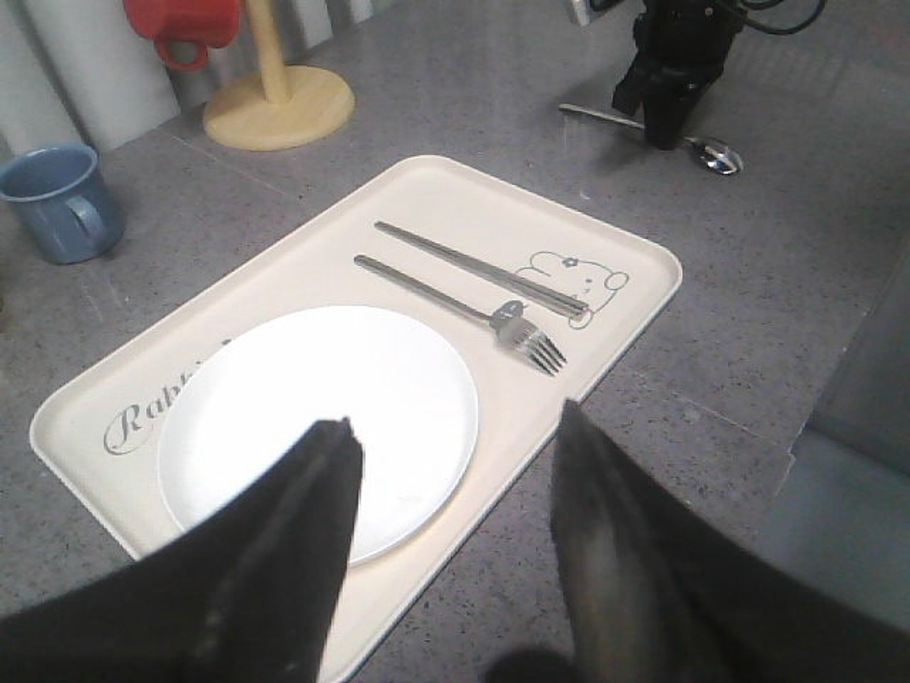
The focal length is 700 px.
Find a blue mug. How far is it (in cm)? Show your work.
Pixel: (57, 199)
Edges: (38, 150), (82, 261)
Apparent size = √((82 - 38)² + (261 - 150)²) = 119 px
Actual size ≈ 9.2 cm
Distance from the camera = focal length × actual size / apparent size = 700 × 9.2 / 119 = 54.1 cm
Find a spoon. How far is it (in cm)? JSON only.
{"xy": [718, 158], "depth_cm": 59.6}
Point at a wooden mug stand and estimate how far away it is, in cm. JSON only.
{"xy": [277, 107], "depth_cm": 69.1}
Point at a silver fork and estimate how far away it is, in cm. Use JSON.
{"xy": [455, 298], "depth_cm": 49.8}
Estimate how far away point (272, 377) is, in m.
0.447
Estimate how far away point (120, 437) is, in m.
0.425
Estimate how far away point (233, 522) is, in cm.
8.3
